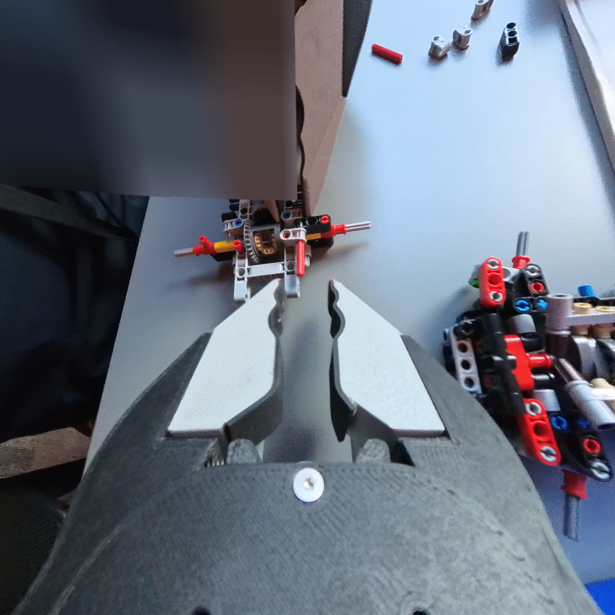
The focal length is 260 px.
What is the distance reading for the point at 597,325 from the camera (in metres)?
0.104

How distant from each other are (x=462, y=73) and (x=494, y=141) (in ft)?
0.220

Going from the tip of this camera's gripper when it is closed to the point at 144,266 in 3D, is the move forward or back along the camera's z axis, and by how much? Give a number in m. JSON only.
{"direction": "forward", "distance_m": 0.062}

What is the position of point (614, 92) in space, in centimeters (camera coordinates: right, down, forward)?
(18.1, -12.7, 15.2)

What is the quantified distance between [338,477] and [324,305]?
0.121 metres

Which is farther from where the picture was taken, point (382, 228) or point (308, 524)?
point (382, 228)

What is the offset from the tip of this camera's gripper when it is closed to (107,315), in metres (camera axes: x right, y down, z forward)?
(-0.167, 0.021, 0.063)

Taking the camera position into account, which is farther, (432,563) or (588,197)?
(588,197)

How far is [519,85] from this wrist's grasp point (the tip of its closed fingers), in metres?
0.200

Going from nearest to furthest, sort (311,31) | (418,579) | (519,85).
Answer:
(418,579) → (311,31) → (519,85)

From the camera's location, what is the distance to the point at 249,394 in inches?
2.83

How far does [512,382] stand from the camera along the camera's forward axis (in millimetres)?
102

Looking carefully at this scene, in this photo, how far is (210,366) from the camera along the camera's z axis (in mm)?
81

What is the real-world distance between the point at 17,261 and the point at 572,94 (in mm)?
365

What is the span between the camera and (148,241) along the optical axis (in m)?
0.221

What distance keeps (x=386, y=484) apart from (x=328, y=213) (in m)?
0.169

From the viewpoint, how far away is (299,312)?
16.9 cm

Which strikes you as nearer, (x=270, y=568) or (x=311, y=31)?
(x=270, y=568)

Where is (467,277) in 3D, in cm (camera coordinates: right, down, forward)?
(9.3, -1.7, 15.0)

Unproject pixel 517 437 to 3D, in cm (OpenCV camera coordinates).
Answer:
(9.2, 5.7, 11.4)

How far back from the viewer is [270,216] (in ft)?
0.558

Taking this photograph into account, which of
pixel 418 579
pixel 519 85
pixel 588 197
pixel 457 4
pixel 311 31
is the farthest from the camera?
pixel 457 4

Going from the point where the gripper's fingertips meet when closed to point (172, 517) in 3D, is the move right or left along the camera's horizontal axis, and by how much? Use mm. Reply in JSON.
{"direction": "left", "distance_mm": 23}

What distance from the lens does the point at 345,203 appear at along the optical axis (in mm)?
184

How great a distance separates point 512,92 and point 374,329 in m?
0.206

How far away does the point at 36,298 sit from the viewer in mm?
171

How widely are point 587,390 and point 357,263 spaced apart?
119mm
